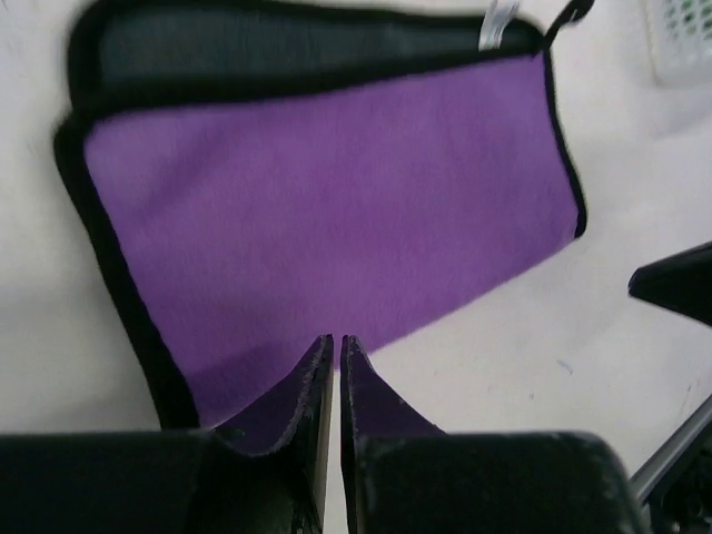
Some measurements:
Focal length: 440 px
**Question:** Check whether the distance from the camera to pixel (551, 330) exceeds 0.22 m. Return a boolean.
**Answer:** true

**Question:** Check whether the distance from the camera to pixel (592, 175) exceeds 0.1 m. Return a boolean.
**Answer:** true

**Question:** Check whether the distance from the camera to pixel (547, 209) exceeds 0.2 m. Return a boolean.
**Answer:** true

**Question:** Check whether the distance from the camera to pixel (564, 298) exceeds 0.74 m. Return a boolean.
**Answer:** false

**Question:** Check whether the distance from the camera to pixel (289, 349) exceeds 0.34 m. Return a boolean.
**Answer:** false

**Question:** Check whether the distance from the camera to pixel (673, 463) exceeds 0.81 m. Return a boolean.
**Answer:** false

